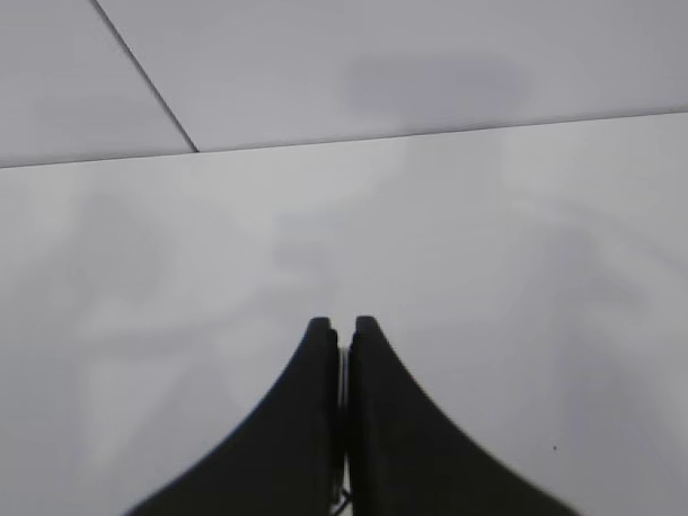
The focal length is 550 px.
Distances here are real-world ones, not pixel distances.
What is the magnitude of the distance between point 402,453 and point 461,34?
252mm

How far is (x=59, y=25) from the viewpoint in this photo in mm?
278

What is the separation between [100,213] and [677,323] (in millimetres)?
329

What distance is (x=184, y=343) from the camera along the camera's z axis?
29.9cm

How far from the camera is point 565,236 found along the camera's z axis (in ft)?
0.926

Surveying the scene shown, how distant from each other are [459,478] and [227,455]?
29 mm

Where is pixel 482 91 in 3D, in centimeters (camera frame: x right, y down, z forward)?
(7.9, -9.5, 31.4)

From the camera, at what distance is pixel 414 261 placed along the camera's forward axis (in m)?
0.293

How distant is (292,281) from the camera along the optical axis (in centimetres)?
30.3

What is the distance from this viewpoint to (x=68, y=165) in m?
0.385

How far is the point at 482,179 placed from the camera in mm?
309

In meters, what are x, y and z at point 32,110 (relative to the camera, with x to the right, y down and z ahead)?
(-0.191, -0.090, 0.340)

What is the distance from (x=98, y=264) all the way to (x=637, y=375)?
0.966 ft

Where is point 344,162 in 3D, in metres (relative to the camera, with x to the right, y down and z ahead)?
(0.000, -0.058, 0.336)

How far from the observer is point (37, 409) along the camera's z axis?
11.69 inches

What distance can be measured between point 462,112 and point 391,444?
0.286 meters

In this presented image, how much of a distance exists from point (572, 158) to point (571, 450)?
155mm

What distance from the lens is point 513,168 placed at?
309 millimetres
